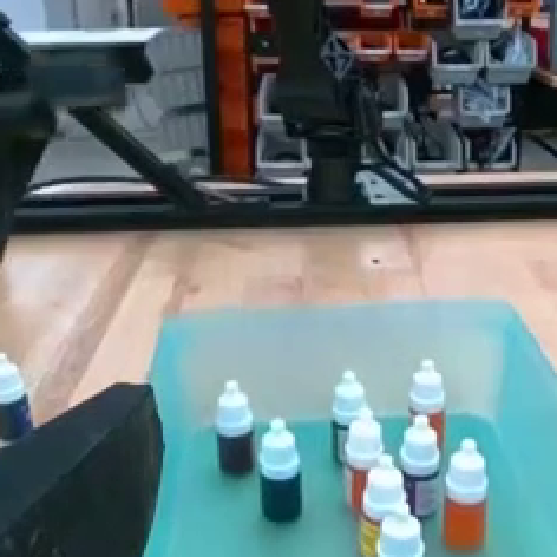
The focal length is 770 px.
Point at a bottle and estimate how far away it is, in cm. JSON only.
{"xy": [468, 466], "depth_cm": 32.0}
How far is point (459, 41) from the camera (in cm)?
214.5
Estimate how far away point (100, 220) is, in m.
0.742
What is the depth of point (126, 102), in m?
0.352
